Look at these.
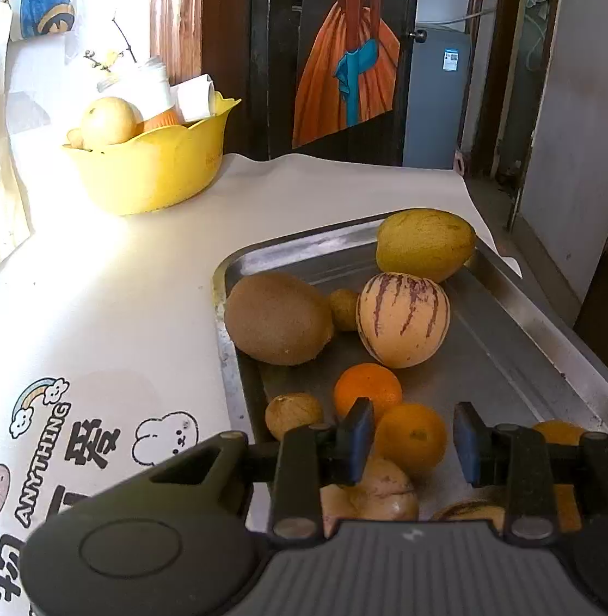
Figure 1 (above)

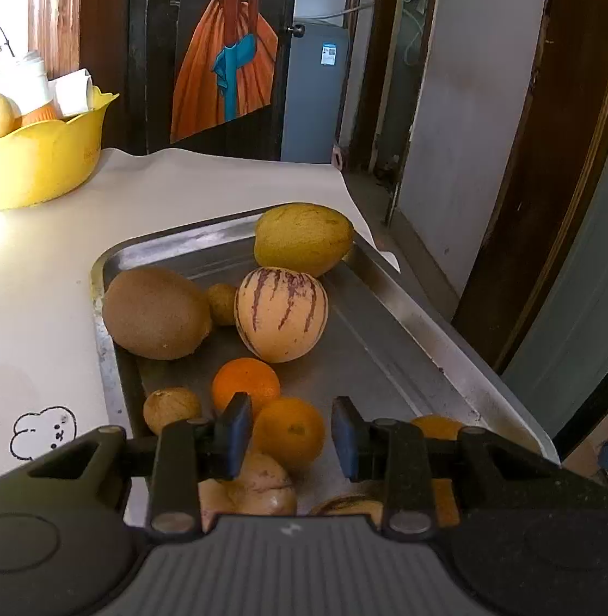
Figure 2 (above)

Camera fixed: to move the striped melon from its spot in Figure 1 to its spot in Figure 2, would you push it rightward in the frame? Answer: no
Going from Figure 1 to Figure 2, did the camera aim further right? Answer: yes
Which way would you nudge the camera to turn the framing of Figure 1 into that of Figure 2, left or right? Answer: right
